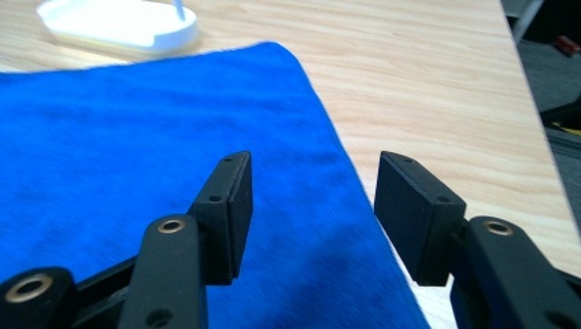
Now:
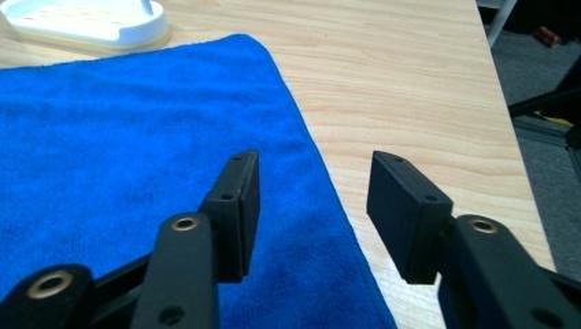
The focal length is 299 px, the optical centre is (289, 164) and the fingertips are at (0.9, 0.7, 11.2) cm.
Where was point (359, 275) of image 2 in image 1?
[398, 290]
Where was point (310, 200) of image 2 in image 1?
[346, 212]
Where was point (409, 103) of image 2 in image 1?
[440, 116]
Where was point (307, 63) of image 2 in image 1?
[337, 73]
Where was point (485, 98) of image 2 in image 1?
[518, 112]
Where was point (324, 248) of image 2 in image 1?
[361, 261]
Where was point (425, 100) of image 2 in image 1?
[456, 114]
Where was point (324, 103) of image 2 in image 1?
[355, 114]
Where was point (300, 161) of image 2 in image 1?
[334, 172]
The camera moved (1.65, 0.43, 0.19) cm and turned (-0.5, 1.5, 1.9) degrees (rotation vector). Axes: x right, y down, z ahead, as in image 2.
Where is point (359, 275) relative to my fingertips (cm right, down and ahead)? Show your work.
Match in image 1: (398, 290)
Lens distortion: small
With the camera's turn undone = (398, 290) rotated by (0.5, -1.5, -1.9) degrees = (393, 282)
Shift in x = 393 - 359 = 34 px
Pixels from centre = 393 - 289 = 104 px
Depth = (focal length × move right - pixels from centre × move ahead) / shift = (299 × 1.65 - 104 × 0.19) / 34 = (493.35 - 19.76) / 34 = 473.59 / 34 = 13.9 cm
Right of the camera = (x - centre x) × depth / focal length = (359 - 289) × 13.9 / 299 = 3.3 cm
Down from the camera = (y - centre y) × depth / focal length = (275 - 164) × 13.9 / 299 = 5.2 cm
From the fingertips = (right, down, depth) - fingertips = (3.3, 5.2, 13.9) - (0.9, 0.7, 11.2) = (2.4, 4.5, 2.7) cm
If I closed now, would that point be between the fingertips? no
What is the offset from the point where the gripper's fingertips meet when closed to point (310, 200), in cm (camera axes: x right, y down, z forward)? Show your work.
Match in image 1: (346, 212)
Lens distortion: small
With the camera's turn undone = (346, 212) rotated by (0.5, -1.5, -1.9) degrees = (339, 207)
Shift in x = 339 - 310 = 29 px
Pixels from centre = 339 - 289 = 50 px
Depth = (focal length × move right - pixels from centre × move ahead) / shift = (299 × 1.65 - 50 × 0.19) / 29 = (493.35 - 9.5) / 29 = 483.85 / 29 = 16.7 cm
Right of the camera = (x - centre x) × depth / focal length = (310 - 289) × 16.7 / 299 = 1.2 cm
Down from the camera = (y - centre y) × depth / focal length = (200 - 164) × 16.7 / 299 = 2.0 cm
From the fingertips = (right, down, depth) - fingertips = (1.2, 2.0, 16.7) - (0.9, 0.7, 11.2) = (0.3, 1.3, 5.5) cm
If I closed now, would that point be between the fingertips? no
